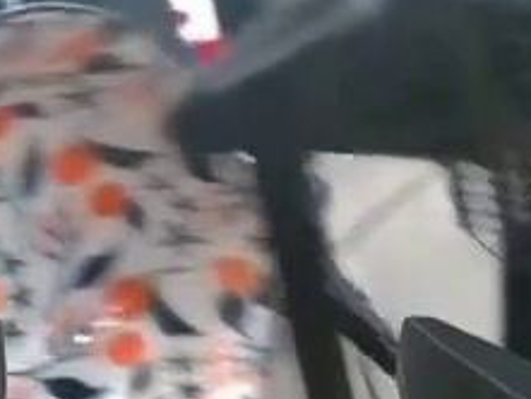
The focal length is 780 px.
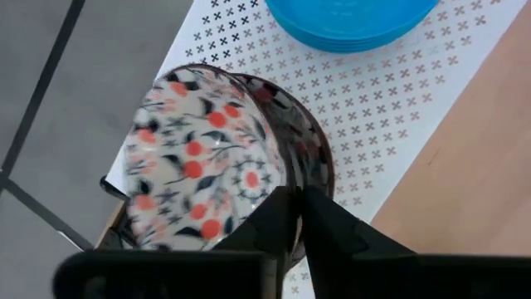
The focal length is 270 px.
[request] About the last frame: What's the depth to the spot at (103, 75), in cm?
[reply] About 133.0 cm.
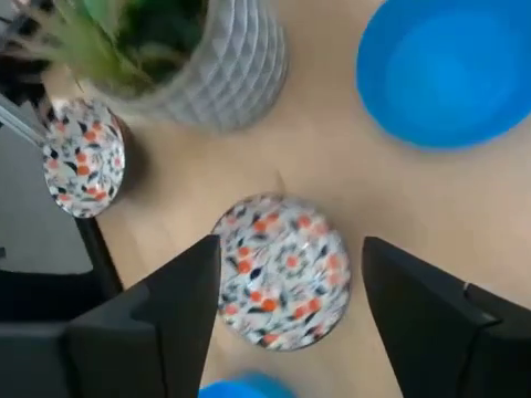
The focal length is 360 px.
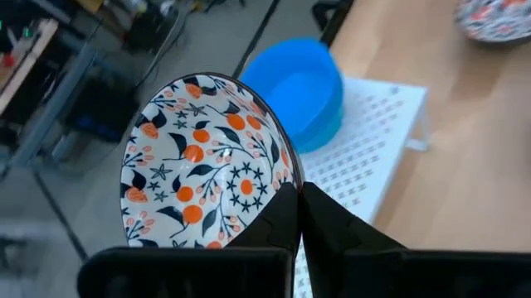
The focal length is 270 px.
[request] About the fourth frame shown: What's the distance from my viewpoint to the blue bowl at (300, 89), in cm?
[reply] About 31.4 cm.
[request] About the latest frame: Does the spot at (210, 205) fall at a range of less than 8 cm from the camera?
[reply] No.
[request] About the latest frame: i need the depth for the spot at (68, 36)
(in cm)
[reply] About 221.1 cm.
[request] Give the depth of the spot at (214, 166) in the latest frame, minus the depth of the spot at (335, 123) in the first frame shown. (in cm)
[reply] -3.4 cm.
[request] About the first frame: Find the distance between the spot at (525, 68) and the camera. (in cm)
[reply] About 19.2 cm.
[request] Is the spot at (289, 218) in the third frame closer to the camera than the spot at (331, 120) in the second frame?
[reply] No.
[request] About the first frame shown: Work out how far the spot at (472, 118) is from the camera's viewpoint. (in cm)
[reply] About 19.9 cm.
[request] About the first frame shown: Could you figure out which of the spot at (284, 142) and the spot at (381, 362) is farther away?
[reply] The spot at (381, 362).
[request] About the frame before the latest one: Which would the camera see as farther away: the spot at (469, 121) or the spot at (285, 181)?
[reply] The spot at (285, 181).
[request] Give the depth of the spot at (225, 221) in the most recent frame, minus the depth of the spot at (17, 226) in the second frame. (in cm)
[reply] -131.6 cm.
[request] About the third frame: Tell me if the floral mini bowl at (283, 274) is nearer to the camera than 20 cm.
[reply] No.
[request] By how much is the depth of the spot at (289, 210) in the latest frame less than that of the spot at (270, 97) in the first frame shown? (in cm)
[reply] 12.0 cm.
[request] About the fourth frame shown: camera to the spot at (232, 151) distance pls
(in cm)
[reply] About 16.4 cm.
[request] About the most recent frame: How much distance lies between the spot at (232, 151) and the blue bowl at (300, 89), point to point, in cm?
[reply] About 17.7 cm.
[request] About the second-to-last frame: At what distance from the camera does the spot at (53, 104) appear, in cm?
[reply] About 46.2 cm.
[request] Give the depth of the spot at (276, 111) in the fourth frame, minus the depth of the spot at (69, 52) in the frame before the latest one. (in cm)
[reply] 11.4 cm.
